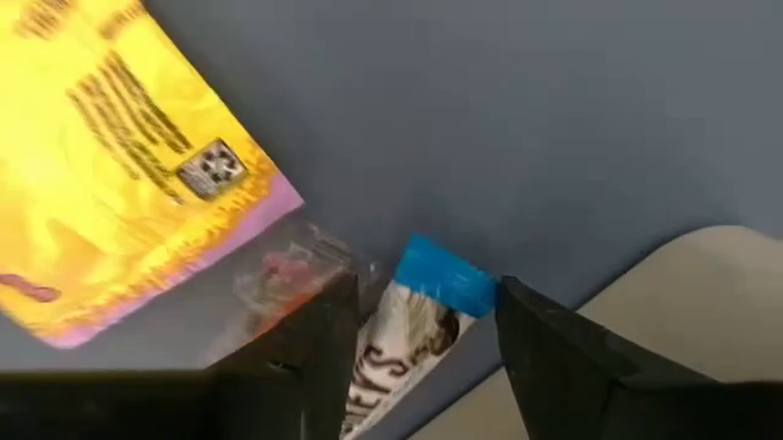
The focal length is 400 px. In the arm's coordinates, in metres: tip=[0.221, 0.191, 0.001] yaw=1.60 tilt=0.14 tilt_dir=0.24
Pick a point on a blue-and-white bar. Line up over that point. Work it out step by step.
Blue-and-white bar: pixel (410, 330)
Spot straight below the gripper: (432, 289)
Offset right in the picture: about -0.006 m
Offset up in the picture: about -0.004 m
Picture right, in the arm's axes = (cos(yaw), sin(yaw)) = (cos(1.60), sin(1.60)) = (-0.029, 1.000)
Picture up, in the arm's axes = (-sin(yaw), cos(yaw)) = (-1.000, -0.029)
Move = offset right * picture right + offset up * picture up = -0.006 * (-0.029, 1.000) + (-0.004) * (-1.000, -0.029) = (0.004, -0.006) m
Target = tip + move = (0.221, 0.191) + (0.004, -0.006) = (0.225, 0.185) m
Distance to move = sqrt(0.004^2 + (-0.006)^2) = 0.007 m
Lined up before the move (within 0.02 m)? 0.007 < 0.02, so yes
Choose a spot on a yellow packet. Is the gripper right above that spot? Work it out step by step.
Yellow packet: pixel (122, 159)
Spot straight below the gripper: (432, 289)
Offset right in the picture: about -0.067 m
Offset up in the picture: about 0.041 m
Picture right, in the arm's axes = (cos(yaw), sin(yaw)) = (cos(1.60), sin(1.60)) = (-0.029, 1.000)
Picture up, in the arm's axes = (-sin(yaw), cos(yaw)) = (-1.000, -0.029)
Move = offset right * picture right + offset up * picture up = -0.067 * (-0.029, 1.000) + 0.041 * (-1.000, -0.029) = (-0.039, -0.068) m
Target = tip + move = (0.221, 0.191) + (-0.039, -0.068) = (0.182, 0.123) m
Distance to move = sqrt((-0.039)^2 + (-0.068)^2) = 0.078 m
Lined up (within 0.02 m)? 0.078 >= 0.02, so no
